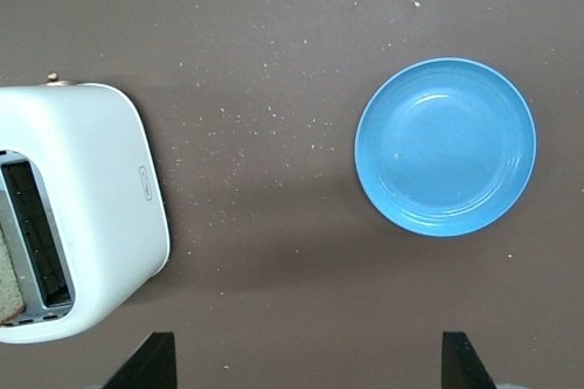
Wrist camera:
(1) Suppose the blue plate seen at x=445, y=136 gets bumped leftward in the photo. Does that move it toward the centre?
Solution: yes
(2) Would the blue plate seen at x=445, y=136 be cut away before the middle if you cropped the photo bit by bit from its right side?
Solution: yes
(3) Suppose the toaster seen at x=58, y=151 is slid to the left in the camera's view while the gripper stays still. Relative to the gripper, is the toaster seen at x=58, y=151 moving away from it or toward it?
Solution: away from it
